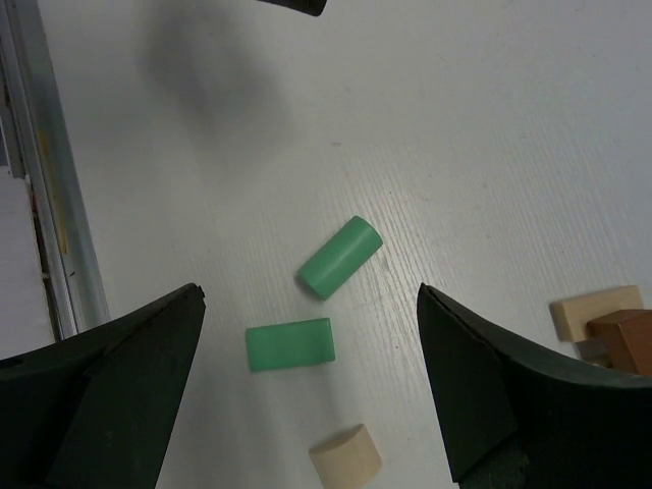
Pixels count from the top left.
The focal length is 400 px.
Prompt: After swapping the green bar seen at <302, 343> with the dark brown block seen at <623, 330>, is the dark brown block seen at <623, 330> on the left or right side of the green bar, as seen by the camera?
Response: Left.

Prompt: If the green bar and the dark brown block seen at <623, 330> are sorted by x with reverse=True, which ends up last, the green bar or the dark brown block seen at <623, 330>?
Response: The green bar.

Prompt: If the image is revealed gradually from the bottom up, which of the green cylinder seen at <357, 241> or the dark brown block seen at <623, 330> appears first?
Response: The dark brown block.

